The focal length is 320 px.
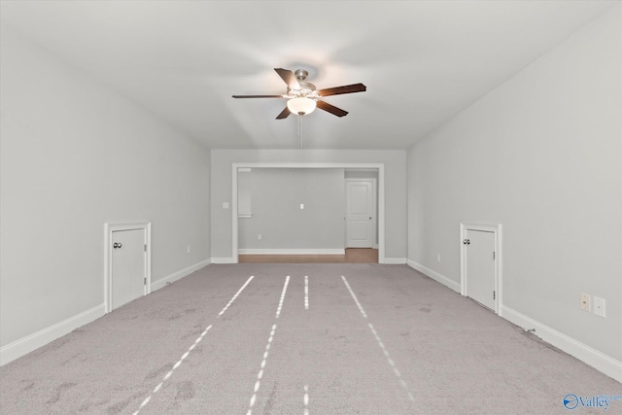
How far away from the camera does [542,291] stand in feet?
8.17

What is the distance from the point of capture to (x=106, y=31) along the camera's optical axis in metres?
2.15

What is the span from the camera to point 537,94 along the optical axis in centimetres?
255

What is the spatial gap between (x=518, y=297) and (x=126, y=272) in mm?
3825

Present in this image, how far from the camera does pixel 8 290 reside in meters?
2.09

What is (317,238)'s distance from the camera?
8.09m

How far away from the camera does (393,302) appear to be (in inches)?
136

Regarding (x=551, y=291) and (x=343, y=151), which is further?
(x=343, y=151)

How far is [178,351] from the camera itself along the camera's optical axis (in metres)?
2.22

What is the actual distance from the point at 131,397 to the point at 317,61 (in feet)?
8.32

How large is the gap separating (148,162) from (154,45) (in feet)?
6.14

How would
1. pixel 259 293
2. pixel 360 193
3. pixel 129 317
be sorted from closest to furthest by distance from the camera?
pixel 129 317
pixel 259 293
pixel 360 193

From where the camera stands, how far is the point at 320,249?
809 centimetres

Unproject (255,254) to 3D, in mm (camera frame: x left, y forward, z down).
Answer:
(1400, 8039, 1168)

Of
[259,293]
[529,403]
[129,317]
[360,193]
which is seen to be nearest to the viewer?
[529,403]

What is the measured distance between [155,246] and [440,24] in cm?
384

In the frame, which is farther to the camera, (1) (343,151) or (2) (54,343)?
(1) (343,151)

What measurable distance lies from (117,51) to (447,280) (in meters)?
4.33

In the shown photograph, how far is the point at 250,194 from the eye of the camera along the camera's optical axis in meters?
8.10

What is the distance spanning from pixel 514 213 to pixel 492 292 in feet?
2.81

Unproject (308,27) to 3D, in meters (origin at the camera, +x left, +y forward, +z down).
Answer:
(0.02, 2.11, -1.18)

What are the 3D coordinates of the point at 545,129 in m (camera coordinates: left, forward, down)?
(-1.80, 2.46, -0.60)

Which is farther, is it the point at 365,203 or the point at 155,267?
the point at 365,203
